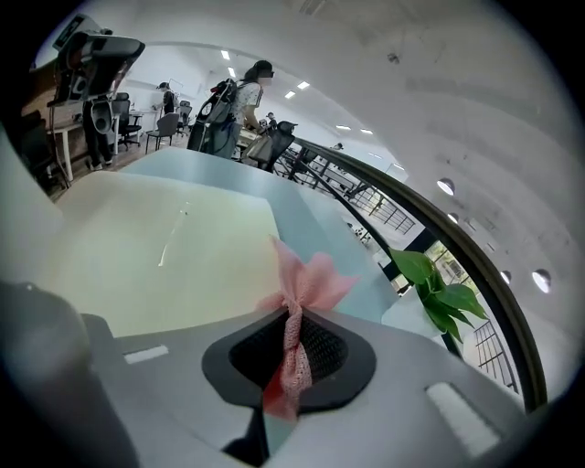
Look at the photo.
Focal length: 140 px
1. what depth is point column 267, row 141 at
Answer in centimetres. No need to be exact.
143cm
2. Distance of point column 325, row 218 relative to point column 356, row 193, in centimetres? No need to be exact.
435cm
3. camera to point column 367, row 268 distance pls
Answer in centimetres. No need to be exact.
36cm
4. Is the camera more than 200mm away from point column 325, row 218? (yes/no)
yes
